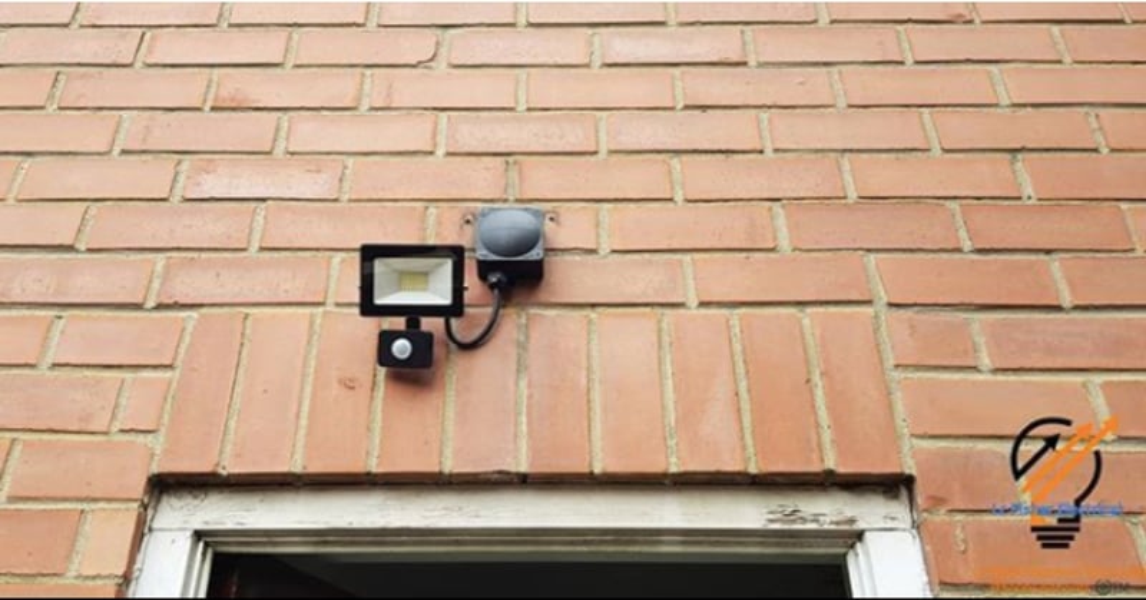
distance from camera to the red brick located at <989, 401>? ~153.2 cm
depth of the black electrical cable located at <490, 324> ~156.5 cm
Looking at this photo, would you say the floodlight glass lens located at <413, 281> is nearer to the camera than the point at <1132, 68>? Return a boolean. true
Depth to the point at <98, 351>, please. ~156.7 cm
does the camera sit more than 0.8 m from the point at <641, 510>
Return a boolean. true
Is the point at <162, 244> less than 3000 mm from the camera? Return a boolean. true
